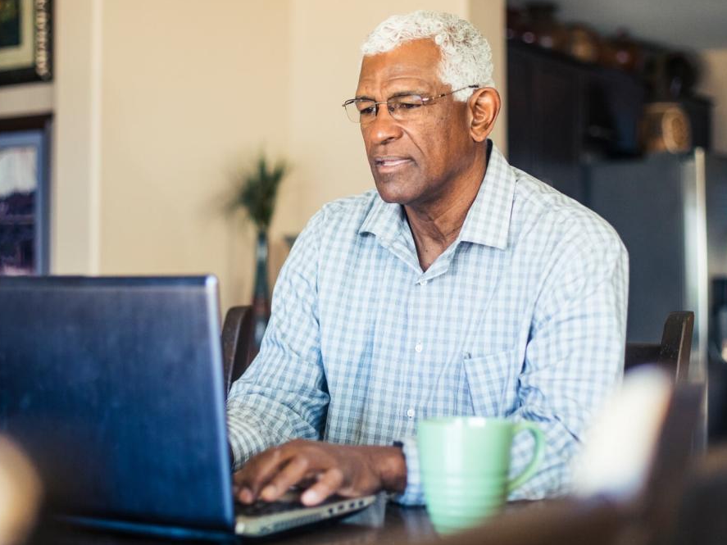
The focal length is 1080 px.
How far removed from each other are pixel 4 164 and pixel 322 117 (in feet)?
4.01

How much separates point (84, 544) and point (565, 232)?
750mm

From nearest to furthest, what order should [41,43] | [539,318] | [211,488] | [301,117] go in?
[211,488] → [539,318] → [41,43] → [301,117]

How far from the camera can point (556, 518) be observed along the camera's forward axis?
1.07 ft

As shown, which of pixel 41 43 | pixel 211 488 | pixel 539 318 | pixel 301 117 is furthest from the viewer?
pixel 301 117

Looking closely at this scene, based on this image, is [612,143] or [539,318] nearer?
[539,318]

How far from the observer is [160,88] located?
3730mm

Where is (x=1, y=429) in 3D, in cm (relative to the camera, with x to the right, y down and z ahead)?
(-32, 14, 94)

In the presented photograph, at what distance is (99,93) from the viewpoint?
137 inches

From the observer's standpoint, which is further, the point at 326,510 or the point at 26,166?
the point at 26,166

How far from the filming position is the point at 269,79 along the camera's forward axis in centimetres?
423

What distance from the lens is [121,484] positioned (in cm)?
88

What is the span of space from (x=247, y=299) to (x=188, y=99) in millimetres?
788

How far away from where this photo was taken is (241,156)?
408cm

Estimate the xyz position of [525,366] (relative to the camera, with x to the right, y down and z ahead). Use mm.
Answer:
(207, 121, 1388)

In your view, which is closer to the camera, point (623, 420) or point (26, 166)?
point (623, 420)

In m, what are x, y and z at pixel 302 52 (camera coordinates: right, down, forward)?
(-0.25, -0.88, 4.31)

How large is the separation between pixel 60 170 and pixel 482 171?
224 centimetres

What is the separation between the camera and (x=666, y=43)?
6.42 meters

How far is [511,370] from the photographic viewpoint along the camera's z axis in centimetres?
138

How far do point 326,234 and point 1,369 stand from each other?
767 millimetres

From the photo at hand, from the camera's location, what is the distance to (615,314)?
1.27 metres

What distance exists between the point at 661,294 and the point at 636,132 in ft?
4.30
